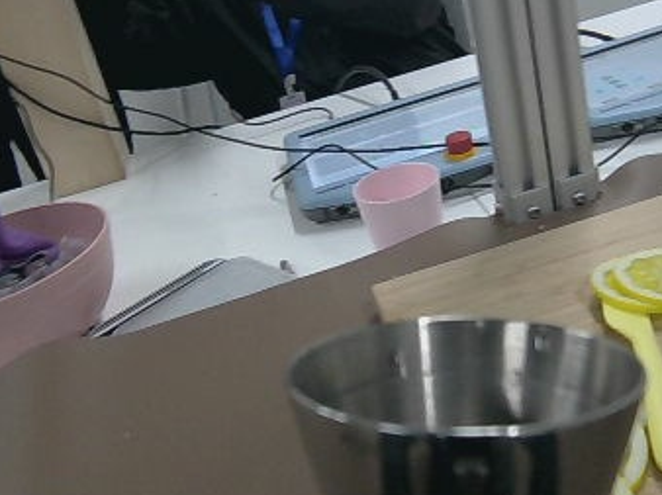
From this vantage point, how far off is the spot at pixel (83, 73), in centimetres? 115.4 centimetres.
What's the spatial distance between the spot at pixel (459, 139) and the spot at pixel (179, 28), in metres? 0.730 metres
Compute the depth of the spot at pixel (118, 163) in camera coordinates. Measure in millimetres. 1203 millimetres or so.
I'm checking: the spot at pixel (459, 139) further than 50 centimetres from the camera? yes
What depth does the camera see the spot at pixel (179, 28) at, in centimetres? That's 148.7 centimetres.
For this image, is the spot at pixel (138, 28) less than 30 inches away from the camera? no
